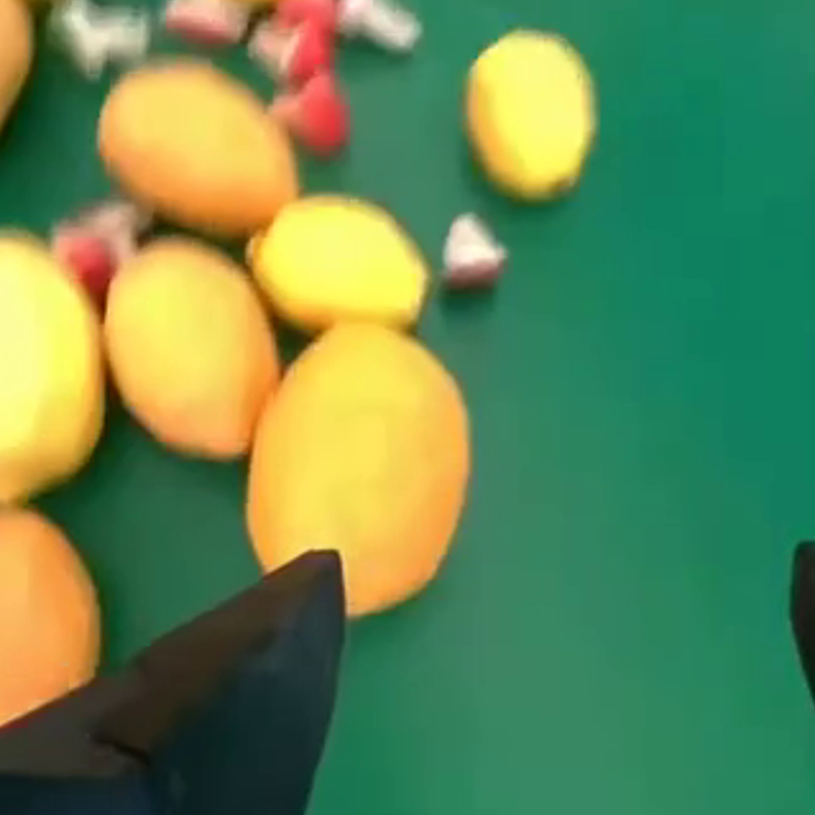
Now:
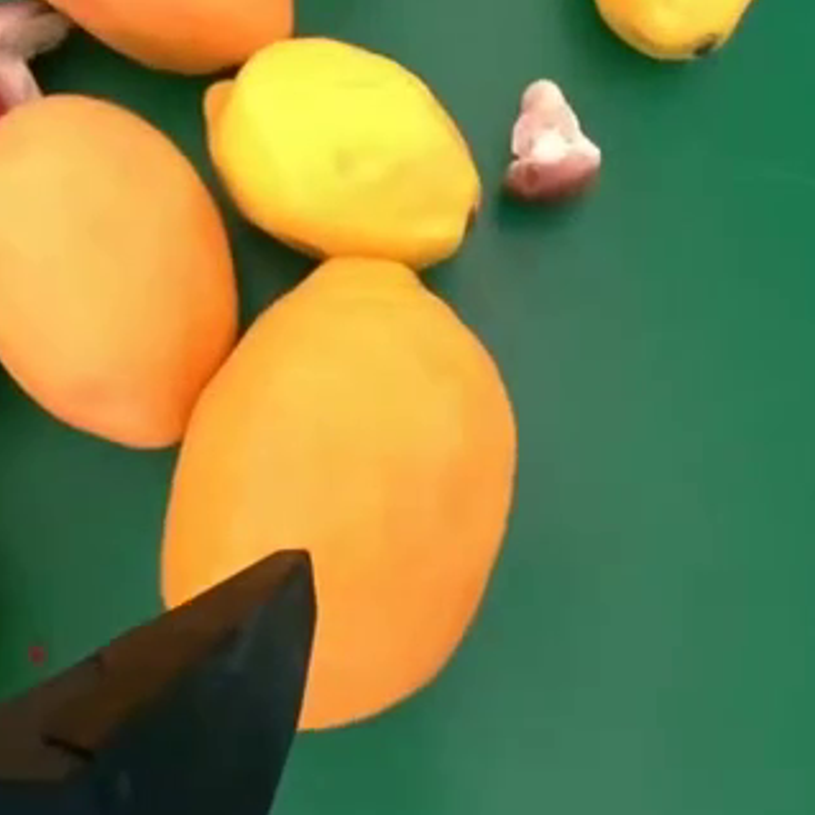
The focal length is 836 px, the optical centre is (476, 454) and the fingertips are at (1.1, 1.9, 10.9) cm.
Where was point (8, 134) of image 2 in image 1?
[139, 268]
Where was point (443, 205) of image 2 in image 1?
[407, 288]
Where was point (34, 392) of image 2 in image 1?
[154, 426]
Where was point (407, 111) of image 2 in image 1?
[382, 233]
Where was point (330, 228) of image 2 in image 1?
[336, 309]
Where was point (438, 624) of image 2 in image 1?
[428, 538]
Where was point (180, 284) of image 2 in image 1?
[244, 350]
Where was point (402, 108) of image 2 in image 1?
[379, 231]
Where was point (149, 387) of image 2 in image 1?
[229, 414]
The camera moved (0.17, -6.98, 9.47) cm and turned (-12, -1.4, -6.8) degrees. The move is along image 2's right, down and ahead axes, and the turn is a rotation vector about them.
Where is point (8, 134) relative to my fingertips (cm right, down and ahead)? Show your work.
Same point in image 1: (139, 268)
Lens distortion: small
Without the rotation = (139, 268) rotated by (12, 1.4, 6.8) degrees = (174, 34)
Shift in x = 174 - 8 = 166 px
Pixels from centre = 174 - 476 = -302 px
Depth = (focal length × move right - pixels from centre × move ahead) / shift = (836 × 0.17 - (-302) × 9.47) / 166 = (142.12 - (-2859.94)) / 166 = 3002.06 / 166 = 18.1 cm
Right of the camera = (x - centre x) × depth / focal length = (8 - 476) × 18.1 / 836 = -10.1 cm
Down from the camera = (y - centre y) × depth / focal length = (134 - 454) × 18.1 / 836 = -6.9 cm
Offset = (right, down, depth) - fingertips = (-10.1, -6.9, 18.1) - (1.1, 1.9, 10.9) = (-11.2, -8.8, 7.2) cm
Between the fingers? no
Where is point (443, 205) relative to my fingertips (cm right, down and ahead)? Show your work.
Same point in image 1: (407, 288)
Lens distortion: small
Without the rotation = (407, 288) rotated by (12, 1.4, 6.8) degrees = (456, 89)
Shift in y = 89 - 205 = -116 px
Pixels from centre = 89 - 454 = -365 px
Depth = (focal length × move down - pixels from centre × move ahead) / shift = (836 × (-6.98) - (-365) × 9.47) / (-116) = (-5835.28 - (-3456.55)) / (-116) = -2378.73 / (-116) = 20.5 cm
Right of the camera = (x - centre x) × depth / focal length = (443 - 476) × 20.5 / 836 = -0.8 cm
Down from the camera = (y - centre y) × depth / focal length = (205 - 454) × 20.5 / 836 = -6.1 cm
Offset = (right, down, depth) - fingertips = (-0.8, -6.1, 20.5) - (1.1, 1.9, 10.9) = (-1.9, -8.0, 9.6) cm
Between the fingers? no
